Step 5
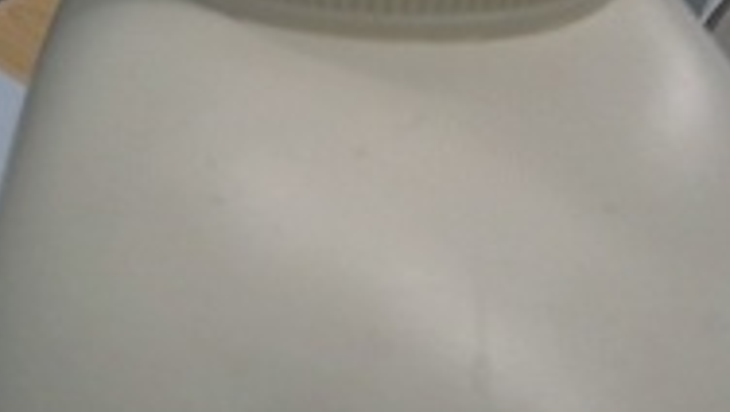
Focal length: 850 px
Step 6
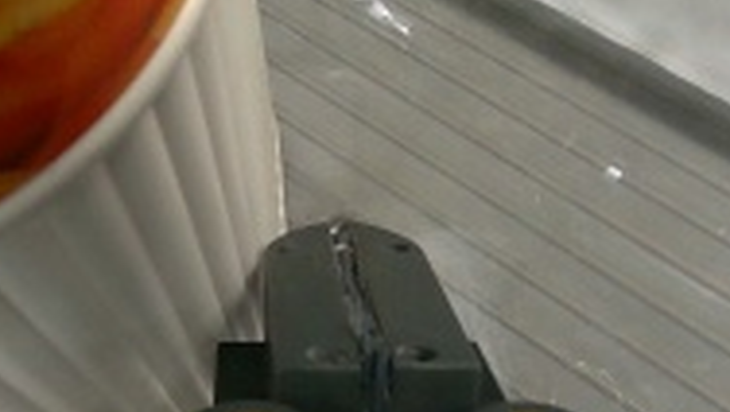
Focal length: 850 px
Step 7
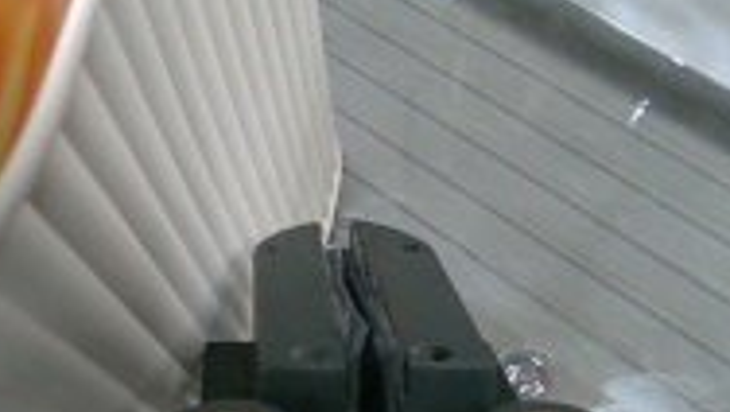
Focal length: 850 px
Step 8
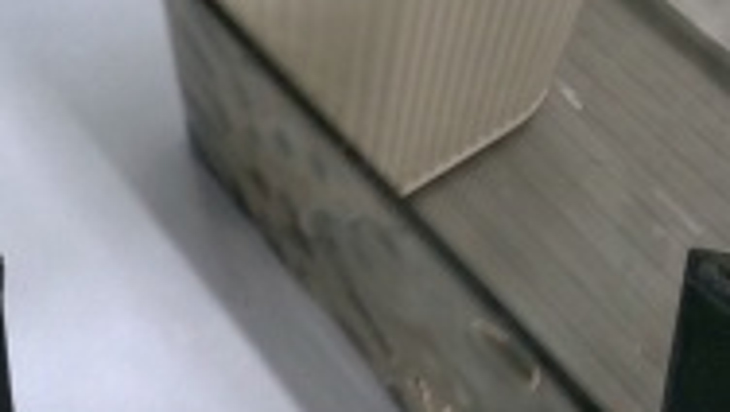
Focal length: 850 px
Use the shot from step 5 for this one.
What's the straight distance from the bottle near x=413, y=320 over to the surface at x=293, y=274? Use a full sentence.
From the bottle near x=413, y=320 to the surface at x=293, y=274 it is 9 mm.
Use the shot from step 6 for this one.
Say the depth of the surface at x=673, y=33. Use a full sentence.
The surface at x=673, y=33 appears at a camera distance of 185 mm.
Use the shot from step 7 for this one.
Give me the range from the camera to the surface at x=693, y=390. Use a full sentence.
The z-distance from the camera to the surface at x=693, y=390 is 155 mm.
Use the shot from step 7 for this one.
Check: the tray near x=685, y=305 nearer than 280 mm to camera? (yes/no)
yes
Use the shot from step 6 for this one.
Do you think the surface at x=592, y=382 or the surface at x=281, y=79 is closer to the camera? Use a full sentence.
Looking at the surface at x=592, y=382 and the surface at x=281, y=79, what sits nearer the lens is the surface at x=592, y=382.
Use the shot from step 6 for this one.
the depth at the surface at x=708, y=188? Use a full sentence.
The camera is separated from the surface at x=708, y=188 by 181 mm.
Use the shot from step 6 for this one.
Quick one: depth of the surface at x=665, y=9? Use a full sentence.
Measured from the camera, the surface at x=665, y=9 is 182 mm away.
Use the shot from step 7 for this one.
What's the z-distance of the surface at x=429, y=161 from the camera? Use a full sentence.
Looking through the camera, the surface at x=429, y=161 is about 175 mm away.
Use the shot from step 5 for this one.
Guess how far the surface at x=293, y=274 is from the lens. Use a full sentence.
The surface at x=293, y=274 appears at a camera distance of 60 mm.
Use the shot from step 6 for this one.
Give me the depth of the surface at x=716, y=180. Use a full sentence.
From where the picture was taken, the surface at x=716, y=180 is about 182 mm away.
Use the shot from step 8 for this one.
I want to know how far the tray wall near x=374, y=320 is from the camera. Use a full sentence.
The camera depth at the tray wall near x=374, y=320 is 182 mm.
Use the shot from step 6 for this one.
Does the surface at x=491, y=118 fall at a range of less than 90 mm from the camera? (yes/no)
no
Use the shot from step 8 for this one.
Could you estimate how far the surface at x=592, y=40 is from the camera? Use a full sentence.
The surface at x=592, y=40 has a depth from the camera of 266 mm.
